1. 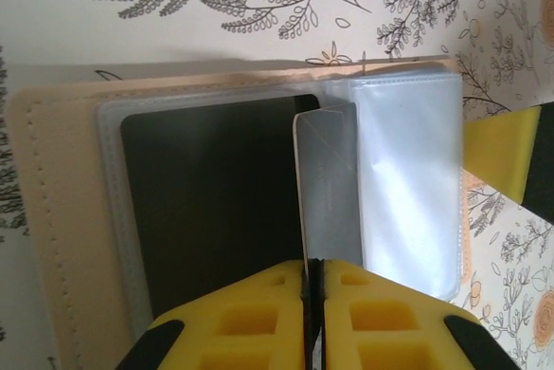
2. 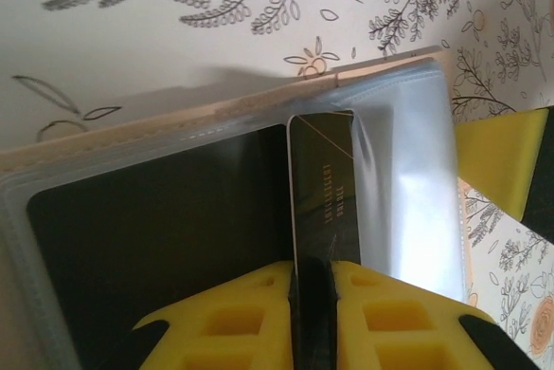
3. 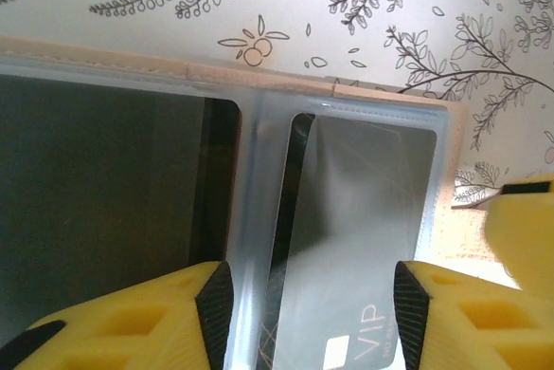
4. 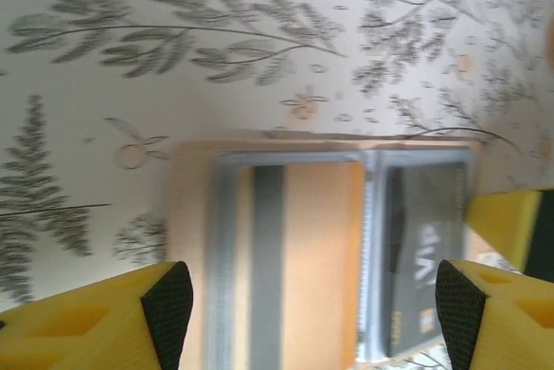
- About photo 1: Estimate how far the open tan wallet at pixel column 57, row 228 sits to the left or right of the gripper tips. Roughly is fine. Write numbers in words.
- Six centimetres left.
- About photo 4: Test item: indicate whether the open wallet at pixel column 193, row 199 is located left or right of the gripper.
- Left.
